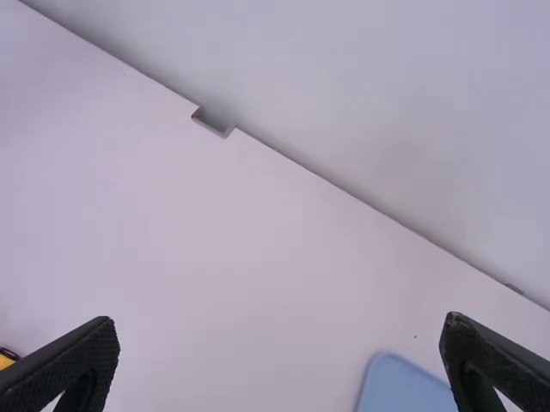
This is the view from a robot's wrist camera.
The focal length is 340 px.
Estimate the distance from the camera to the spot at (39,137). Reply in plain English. Roughly 0.43 meters from the viewpoint.
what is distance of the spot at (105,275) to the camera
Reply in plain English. Its depth is about 0.38 meters.
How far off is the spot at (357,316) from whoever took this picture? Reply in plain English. I'd estimate 0.45 meters.
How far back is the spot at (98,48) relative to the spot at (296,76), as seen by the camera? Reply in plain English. That's about 0.08 meters.
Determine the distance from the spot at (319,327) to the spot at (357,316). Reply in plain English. approx 0.06 meters
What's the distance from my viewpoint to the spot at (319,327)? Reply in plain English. Depth: 0.43 meters.
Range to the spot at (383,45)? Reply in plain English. Close to 0.37 meters.
